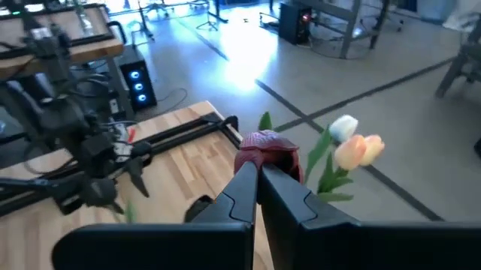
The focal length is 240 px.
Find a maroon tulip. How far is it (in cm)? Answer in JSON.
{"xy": [266, 148], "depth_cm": 10.8}
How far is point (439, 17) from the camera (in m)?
3.933
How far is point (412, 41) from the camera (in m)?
3.501
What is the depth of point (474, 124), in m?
2.106
